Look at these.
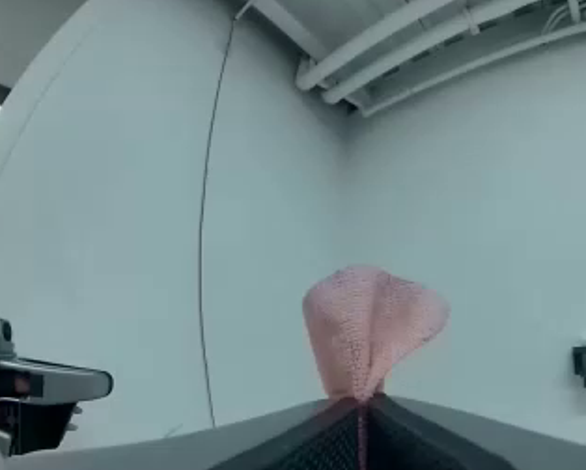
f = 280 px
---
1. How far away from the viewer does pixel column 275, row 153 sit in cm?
130.3 centimetres
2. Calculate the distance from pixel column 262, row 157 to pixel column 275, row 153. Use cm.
8.8 centimetres
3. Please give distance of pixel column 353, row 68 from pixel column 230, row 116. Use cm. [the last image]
78.6 centimetres
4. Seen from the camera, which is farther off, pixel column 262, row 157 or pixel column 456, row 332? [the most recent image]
pixel column 262, row 157
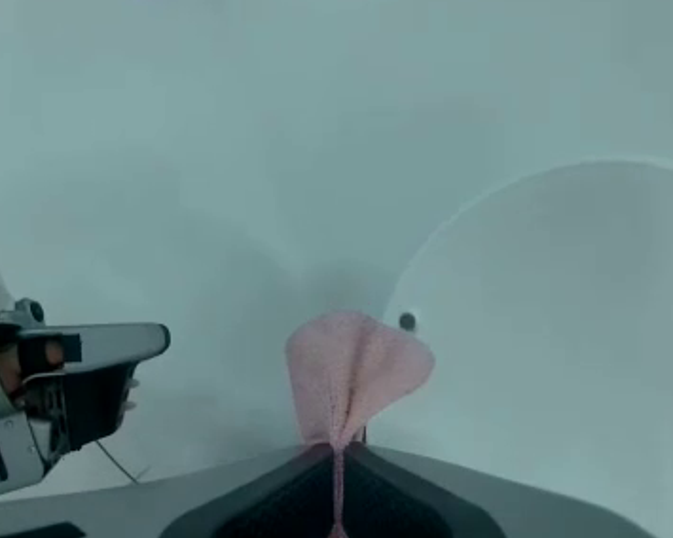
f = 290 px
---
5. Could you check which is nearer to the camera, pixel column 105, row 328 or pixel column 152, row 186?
pixel column 105, row 328
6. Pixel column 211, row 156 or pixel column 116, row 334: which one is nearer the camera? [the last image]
pixel column 116, row 334
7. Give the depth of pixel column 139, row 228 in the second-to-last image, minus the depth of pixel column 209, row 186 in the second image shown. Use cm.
47.2 centimetres
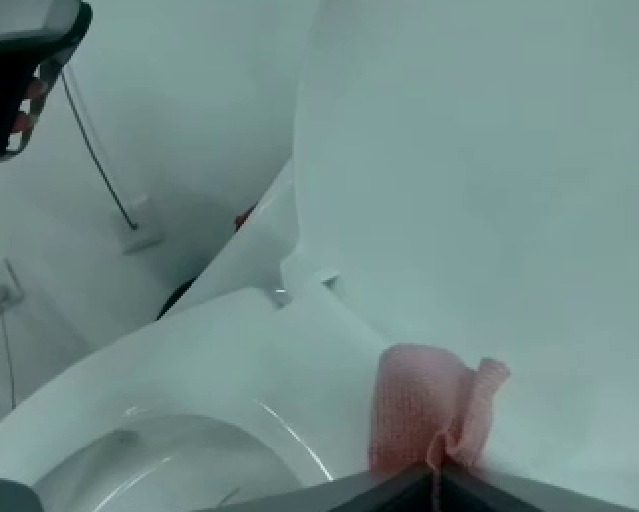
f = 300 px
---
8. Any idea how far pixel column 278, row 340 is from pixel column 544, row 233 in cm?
16.2 centimetres
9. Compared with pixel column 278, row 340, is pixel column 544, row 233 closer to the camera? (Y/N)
Y
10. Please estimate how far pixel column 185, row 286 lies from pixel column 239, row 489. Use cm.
54.5 centimetres
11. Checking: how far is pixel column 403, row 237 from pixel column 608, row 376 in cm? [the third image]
12.3 centimetres
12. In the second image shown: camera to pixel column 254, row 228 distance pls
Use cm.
36.7 centimetres
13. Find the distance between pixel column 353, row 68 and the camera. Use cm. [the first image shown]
145.3 centimetres
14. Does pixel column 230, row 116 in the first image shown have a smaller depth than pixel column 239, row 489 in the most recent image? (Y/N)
N
